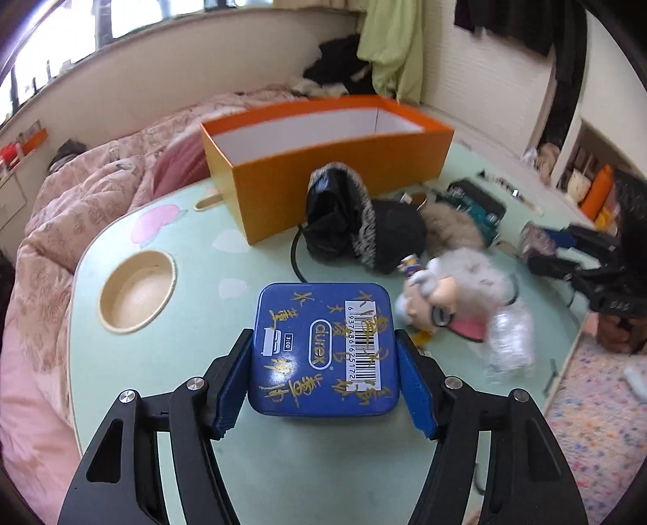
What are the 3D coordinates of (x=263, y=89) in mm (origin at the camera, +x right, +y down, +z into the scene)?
(-315, -967, 1048)

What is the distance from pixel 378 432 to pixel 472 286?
9.9 cm

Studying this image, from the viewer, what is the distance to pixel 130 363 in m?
0.117

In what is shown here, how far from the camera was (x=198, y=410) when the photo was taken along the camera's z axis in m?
0.062

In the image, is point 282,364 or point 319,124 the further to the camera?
point 319,124

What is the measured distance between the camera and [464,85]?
679 mm

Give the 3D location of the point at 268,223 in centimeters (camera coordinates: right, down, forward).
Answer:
(-4.0, -3.5, 18.0)

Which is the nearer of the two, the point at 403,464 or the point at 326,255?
the point at 403,464

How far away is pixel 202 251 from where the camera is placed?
180 mm

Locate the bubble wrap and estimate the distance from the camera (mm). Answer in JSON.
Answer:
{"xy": [510, 343], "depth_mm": 109}

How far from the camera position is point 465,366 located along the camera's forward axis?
0.415 feet

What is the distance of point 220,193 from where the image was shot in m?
0.230

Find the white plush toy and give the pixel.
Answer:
(457,299)

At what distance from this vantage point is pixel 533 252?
0.482 feet

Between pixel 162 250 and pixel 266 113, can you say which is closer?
pixel 162 250

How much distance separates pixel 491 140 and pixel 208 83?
4.433 feet

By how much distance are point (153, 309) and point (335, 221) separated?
0.141 meters

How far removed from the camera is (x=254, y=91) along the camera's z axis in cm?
103.3

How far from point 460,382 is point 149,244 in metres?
0.241
